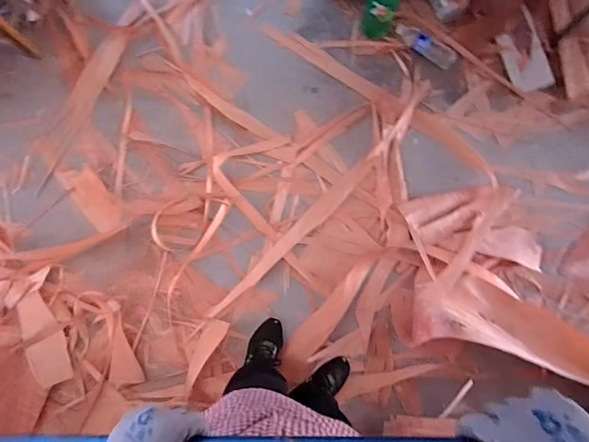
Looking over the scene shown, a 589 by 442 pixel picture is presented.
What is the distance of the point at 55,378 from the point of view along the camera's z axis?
43.02 inches

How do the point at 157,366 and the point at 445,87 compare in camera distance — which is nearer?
the point at 157,366

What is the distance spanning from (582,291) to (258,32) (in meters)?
1.407

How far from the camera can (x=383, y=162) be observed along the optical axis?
1241mm

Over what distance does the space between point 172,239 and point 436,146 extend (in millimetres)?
933

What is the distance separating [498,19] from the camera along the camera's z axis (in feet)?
4.306

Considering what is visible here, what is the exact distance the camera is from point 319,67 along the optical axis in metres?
1.295

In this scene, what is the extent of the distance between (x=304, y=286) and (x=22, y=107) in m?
1.115

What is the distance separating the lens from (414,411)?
1.193 meters

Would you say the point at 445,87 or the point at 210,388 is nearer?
the point at 210,388

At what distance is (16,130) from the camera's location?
3.872 ft

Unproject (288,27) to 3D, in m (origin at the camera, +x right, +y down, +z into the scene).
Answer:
(-0.024, -0.694, 1.304)

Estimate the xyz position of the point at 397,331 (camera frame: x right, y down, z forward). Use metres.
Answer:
(0.336, 0.361, 1.212)

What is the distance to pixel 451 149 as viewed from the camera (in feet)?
4.097

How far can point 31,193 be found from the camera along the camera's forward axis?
1.164 m

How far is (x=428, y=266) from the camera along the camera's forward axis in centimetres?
113.3

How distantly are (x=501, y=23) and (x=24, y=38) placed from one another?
5.396 feet

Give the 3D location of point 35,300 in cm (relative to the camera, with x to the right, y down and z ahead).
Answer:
(-78.4, 24.1, 108.9)

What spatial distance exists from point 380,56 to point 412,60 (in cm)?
11.5

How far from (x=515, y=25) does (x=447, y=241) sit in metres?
0.814

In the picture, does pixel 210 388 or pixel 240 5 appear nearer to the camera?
pixel 210 388
